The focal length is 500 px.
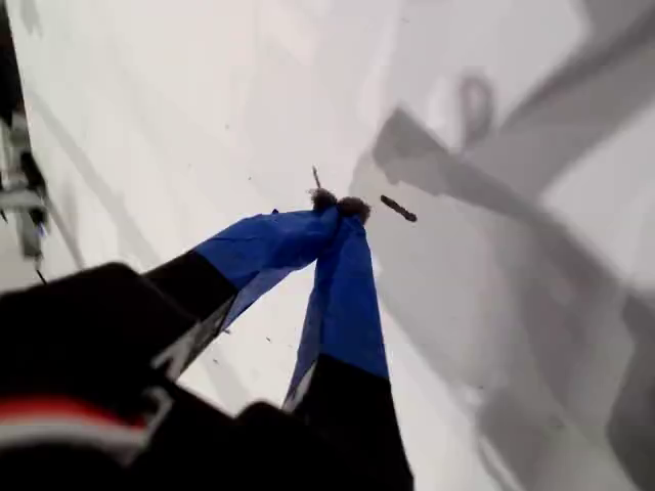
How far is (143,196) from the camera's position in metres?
0.341

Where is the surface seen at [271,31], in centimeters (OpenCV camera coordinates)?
(-2.1, -8.6, 20.2)

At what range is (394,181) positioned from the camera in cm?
16.9

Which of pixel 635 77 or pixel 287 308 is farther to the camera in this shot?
pixel 287 308

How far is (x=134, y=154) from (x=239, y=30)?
0.503 ft

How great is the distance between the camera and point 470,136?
144 millimetres

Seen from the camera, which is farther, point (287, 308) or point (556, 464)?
point (287, 308)

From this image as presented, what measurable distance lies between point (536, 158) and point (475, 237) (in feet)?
0.098

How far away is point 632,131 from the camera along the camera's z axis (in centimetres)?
11.3

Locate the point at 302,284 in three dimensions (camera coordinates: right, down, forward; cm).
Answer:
(-1.0, 1.8, 22.4)

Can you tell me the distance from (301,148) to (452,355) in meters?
0.099

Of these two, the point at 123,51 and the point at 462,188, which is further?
the point at 123,51

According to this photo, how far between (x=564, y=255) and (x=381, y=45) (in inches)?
3.33

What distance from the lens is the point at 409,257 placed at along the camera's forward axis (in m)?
0.172

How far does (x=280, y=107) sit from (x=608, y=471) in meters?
0.168

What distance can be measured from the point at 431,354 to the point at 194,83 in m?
0.179

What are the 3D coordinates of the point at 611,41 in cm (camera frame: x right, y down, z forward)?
(6.3, -4.5, 11.1)

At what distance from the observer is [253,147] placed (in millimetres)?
230

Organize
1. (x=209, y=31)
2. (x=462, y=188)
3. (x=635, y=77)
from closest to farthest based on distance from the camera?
1. (x=635, y=77)
2. (x=462, y=188)
3. (x=209, y=31)

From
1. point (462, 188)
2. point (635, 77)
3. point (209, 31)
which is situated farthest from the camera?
point (209, 31)

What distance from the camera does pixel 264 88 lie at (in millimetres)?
215

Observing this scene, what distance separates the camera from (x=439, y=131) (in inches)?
5.96

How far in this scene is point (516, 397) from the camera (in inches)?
6.03
